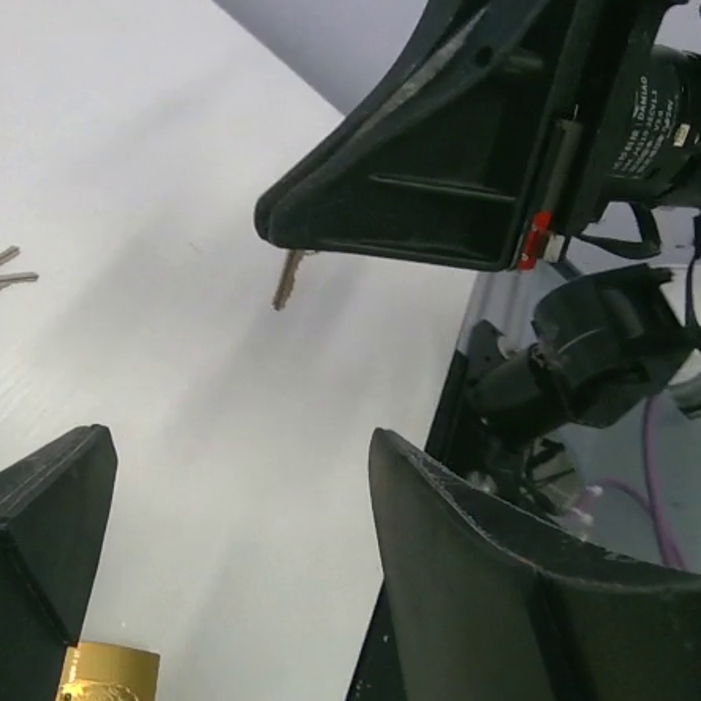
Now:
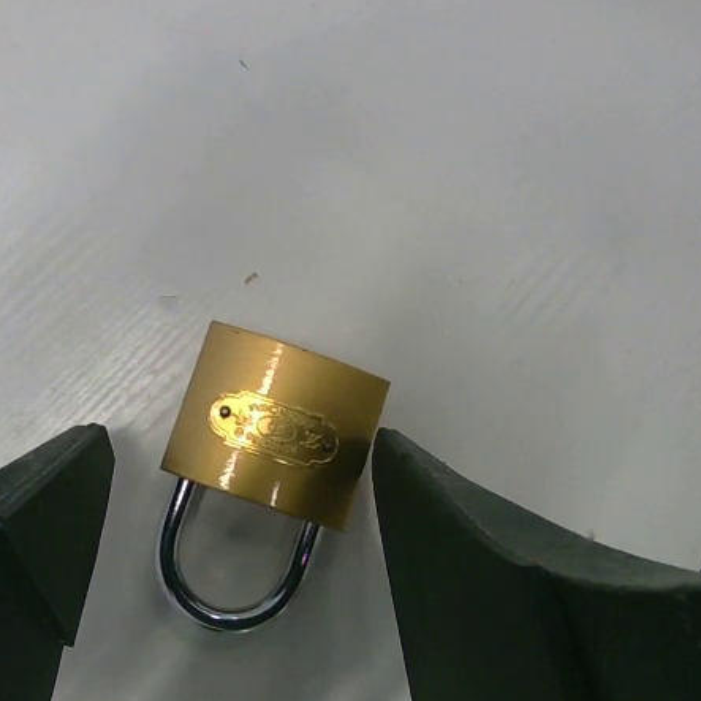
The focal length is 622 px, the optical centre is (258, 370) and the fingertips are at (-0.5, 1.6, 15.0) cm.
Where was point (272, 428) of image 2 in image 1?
[99, 700]
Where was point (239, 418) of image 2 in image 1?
[77, 698]
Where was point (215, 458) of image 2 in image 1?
out of view
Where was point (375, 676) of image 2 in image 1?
out of view
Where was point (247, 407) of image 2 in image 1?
[81, 690]
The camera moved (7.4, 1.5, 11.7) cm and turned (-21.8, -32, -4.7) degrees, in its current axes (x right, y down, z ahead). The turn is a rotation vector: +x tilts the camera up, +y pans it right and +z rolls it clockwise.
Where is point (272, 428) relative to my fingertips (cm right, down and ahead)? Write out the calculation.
Match in image 1: (99, 700)
Lens distortion: small
Without the rotation = (99, 700) rotated by (21.8, 32, 4.7) degrees = (443, 436)
Parallax in x = 443 - 272 = 171 px
Pixels from centre = 443 - 258 = 185 px
Depth = (focal length · move right - pixels from centre · move ahead) / parallax = (622 · 7.4 - 185 · 11.7) / 171 = (4602.8 - 2164.5) / 171 = 2438.3 / 171 = 14.3 cm
Right of the camera = (x - centre x) · depth / focal length = (272 - 258) · 14.3 / 622 = 0.3 cm
Down from the camera = (y - centre y) · depth / focal length = (428 - 370) · 14.3 / 622 = 1.3 cm
From the fingertips = (right, down, depth) - fingertips = (0.3, 1.3, 14.3) - (-0.5, 1.6, 15.0) = (0.8, -0.3, -0.7) cm
If I closed now, would that point be between the fingertips? yes
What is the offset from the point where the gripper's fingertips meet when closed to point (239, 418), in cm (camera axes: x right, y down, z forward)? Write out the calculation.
Match in image 1: (77, 698)
Lens distortion: small
Without the rotation = (77, 698) rotated by (21.8, 32, 4.7) degrees = (423, 429)
Parallax in x = 423 - 239 = 184 px
Pixels from centre = 423 - 258 = 165 px
Depth = (focal length · move right - pixels from centre · move ahead) / parallax = (622 · 7.4 - 165 · 11.7) / 184 = (4602.8 - 1930.5) / 184 = 2672.3 / 184 = 14.5 cm
Right of the camera = (x - centre x) · depth / focal length = (239 - 258) · 14.5 / 622 = -0.4 cm
Down from the camera = (y - centre y) · depth / focal length = (418 - 370) · 14.5 / 622 = 1.1 cm
From the fingertips = (right, down, depth) - fingertips = (-0.4, 1.1, 14.5) - (-0.5, 1.6, 15.0) = (0.1, -0.5, -0.5) cm
If I closed now, would that point be between the fingertips? yes
